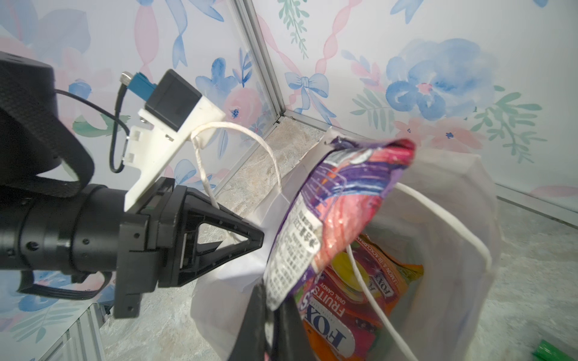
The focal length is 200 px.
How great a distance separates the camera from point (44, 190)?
0.131m

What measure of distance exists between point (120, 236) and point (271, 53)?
55.5 centimetres

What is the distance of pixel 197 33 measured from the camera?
0.438m

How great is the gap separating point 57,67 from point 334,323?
0.531 meters

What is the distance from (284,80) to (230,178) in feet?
1.012

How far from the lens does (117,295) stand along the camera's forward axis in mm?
120

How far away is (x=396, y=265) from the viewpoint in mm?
252

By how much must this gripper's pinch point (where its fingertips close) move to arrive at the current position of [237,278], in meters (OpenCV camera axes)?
(-0.035, 0.040, 0.108)

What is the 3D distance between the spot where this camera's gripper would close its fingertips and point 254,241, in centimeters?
9.8

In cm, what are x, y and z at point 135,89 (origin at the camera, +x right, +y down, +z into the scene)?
(-9.6, -6.0, 14.0)

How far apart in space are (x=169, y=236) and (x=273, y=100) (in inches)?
23.27

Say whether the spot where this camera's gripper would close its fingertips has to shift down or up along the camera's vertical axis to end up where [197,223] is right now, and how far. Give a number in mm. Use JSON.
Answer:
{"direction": "up", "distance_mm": 19}

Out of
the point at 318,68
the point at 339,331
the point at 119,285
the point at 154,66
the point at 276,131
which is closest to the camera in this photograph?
the point at 119,285

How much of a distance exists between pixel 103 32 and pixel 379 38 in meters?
0.462

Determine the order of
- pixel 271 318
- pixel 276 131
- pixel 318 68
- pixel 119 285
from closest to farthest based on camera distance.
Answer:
1. pixel 271 318
2. pixel 119 285
3. pixel 318 68
4. pixel 276 131

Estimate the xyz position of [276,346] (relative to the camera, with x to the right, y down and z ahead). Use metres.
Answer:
(0.001, 0.046, 0.061)

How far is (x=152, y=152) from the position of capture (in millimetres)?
150

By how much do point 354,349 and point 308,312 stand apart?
62 mm

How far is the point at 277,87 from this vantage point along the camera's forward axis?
0.618m

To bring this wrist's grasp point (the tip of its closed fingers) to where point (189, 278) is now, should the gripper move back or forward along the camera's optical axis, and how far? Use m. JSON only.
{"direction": "forward", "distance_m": 0.069}

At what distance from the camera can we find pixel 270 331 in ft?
0.217

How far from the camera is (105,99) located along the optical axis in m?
0.372

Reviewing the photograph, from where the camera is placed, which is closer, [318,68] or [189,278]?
[189,278]

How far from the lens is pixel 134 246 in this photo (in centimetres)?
11.9

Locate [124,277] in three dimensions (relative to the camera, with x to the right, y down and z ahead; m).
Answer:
(-0.088, 0.053, 0.120)

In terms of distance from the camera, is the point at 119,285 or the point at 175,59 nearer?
the point at 119,285

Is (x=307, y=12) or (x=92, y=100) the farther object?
(x=307, y=12)
